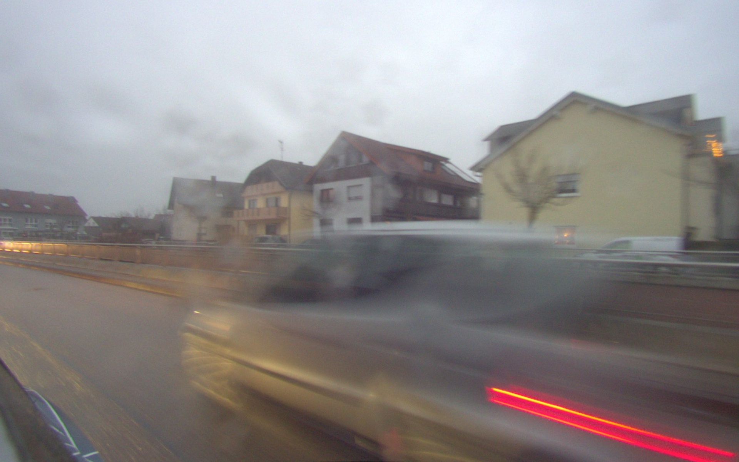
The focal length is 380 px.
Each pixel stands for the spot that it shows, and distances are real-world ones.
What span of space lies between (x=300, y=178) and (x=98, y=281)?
31.2 m

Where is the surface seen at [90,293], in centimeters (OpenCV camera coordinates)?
(-789, 179, 1107)

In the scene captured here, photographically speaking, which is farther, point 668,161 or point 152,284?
point 668,161

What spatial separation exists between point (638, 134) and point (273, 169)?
32685mm

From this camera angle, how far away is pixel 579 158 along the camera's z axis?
830 inches

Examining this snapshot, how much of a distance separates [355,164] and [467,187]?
12730mm

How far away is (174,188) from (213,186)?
6.03 metres

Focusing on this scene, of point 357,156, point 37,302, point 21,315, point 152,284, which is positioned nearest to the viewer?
point 21,315

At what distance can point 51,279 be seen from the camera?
1435 cm

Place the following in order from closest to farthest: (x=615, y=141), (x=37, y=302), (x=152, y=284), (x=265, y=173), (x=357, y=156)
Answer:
(x=37, y=302) < (x=152, y=284) < (x=615, y=141) < (x=357, y=156) < (x=265, y=173)

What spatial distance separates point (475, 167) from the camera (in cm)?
2462

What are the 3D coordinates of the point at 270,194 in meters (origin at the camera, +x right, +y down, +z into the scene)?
(-9.92, -3.69, 41.01)

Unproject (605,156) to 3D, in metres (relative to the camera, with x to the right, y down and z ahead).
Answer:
(12.74, -3.73, 20.27)

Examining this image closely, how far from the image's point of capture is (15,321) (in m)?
7.29

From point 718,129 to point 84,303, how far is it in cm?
3140

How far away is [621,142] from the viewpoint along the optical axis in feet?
65.0

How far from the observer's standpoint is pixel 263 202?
42691 mm

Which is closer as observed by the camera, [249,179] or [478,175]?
[478,175]

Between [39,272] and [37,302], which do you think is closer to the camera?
[37,302]

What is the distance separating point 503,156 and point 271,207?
87.4ft

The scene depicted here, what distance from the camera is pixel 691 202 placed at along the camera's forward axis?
1874cm

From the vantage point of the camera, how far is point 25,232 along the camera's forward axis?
3143 inches

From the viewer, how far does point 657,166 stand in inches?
737
